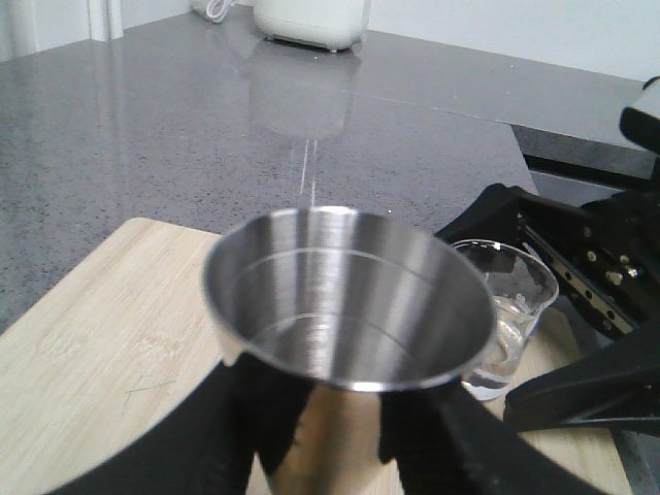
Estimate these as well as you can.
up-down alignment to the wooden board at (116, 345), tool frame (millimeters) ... down 62
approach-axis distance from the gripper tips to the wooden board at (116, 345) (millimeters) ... 105
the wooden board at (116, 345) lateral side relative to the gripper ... left
